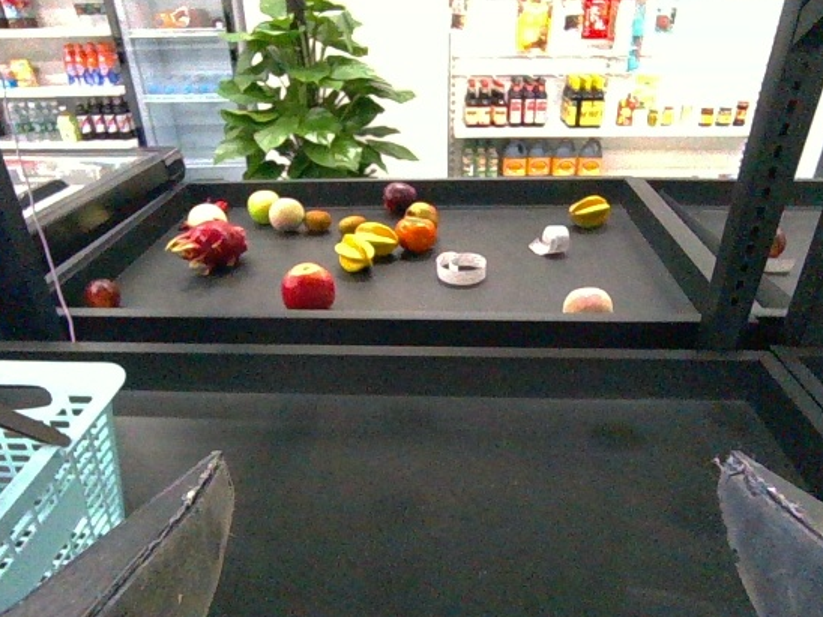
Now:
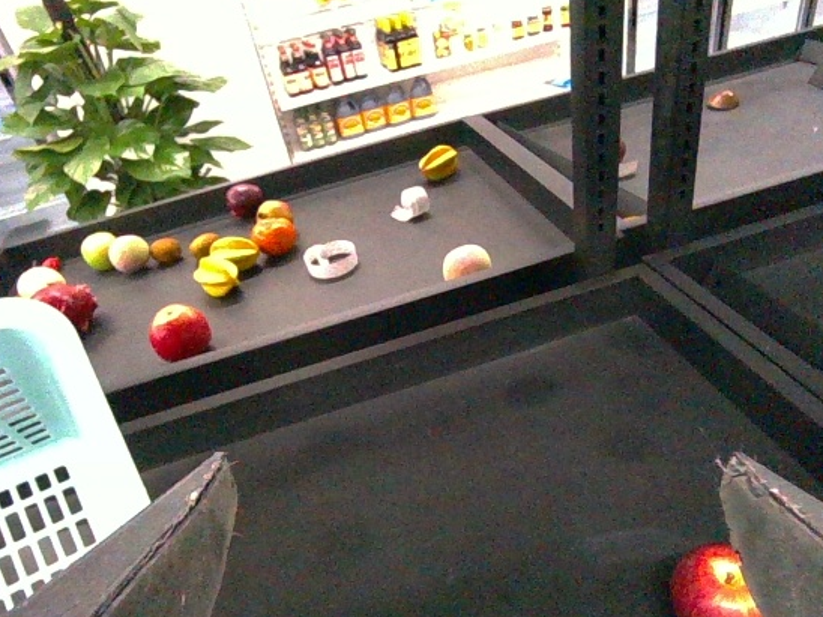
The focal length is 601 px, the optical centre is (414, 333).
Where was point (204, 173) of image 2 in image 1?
[369, 172]
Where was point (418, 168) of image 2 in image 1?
[567, 211]
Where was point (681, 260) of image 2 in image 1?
[812, 360]
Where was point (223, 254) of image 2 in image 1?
[365, 236]
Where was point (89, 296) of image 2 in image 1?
[242, 238]
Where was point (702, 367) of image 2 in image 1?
[803, 468]
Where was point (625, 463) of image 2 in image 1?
[691, 530]
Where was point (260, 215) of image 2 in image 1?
[409, 212]
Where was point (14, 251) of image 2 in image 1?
[195, 187]
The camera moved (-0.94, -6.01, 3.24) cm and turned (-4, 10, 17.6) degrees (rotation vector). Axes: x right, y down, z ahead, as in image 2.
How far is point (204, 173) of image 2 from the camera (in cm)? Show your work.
Same point in image 1: (369, 172)
Lens distortion: small
With the camera's turn undone = (369, 172) rotated by (4, -10, -17.6) degrees = (204, 159)
Shift in y = 159 - 173 = -14 px
Pixels from centre = 159 - 333 = -174 px
Depth = (focal length · move down - pixels from centre · move ahead) / shift = (601 · (-6.01) - (-174) · 3.24) / (-14) = (-3612.01 - (-563.76)) / (-14) = -3048.25 / (-14) = 217.7 cm
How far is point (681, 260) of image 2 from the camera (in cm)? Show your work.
Same point in image 1: (812, 360)
Lens distortion: small
With the camera's turn undone = (812, 360) rotated by (4, -10, -17.6) degrees = (663, 222)
Shift in y = 222 - 260 = -38 px
Pixels from centre = 222 - 333 = -111 px
Depth = (focal length · move down - pixels from centre · move ahead) / shift = (601 · (-6.01) - (-111) · 3.24) / (-38) = (-3612.01 - (-359.64)) / (-38) = -3252.37 / (-38) = 85.6 cm
